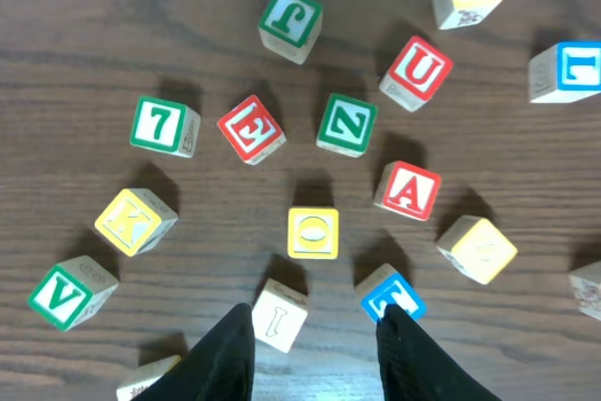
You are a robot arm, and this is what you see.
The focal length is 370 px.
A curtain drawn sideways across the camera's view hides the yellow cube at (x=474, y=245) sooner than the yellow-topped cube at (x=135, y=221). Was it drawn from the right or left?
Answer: Right.
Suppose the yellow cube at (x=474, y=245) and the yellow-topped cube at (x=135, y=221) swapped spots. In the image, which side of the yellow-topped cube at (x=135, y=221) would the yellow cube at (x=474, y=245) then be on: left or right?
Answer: Left.
